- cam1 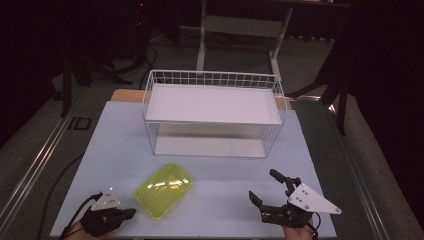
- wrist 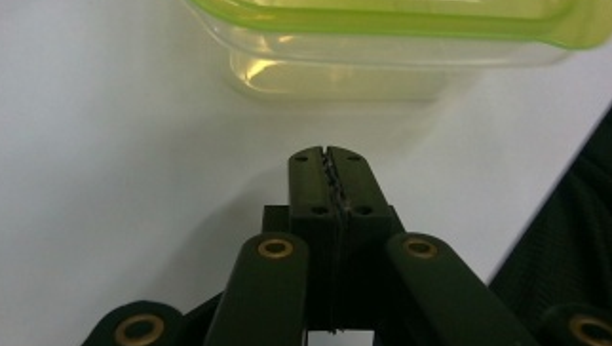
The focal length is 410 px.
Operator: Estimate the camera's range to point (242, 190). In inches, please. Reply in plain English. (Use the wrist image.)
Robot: 5.0 in or so.
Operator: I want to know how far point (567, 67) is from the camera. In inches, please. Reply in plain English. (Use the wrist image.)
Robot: 6.7 in from the camera.
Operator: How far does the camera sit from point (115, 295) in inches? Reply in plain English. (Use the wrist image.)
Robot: Looks like 4.3 in.
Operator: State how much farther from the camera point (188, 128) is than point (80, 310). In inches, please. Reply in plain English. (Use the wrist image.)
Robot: By about 1.0 in.
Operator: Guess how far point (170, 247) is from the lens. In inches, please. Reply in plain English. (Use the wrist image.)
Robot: Maybe 4.6 in.
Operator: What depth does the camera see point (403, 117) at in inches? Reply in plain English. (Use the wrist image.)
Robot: Around 5.8 in.
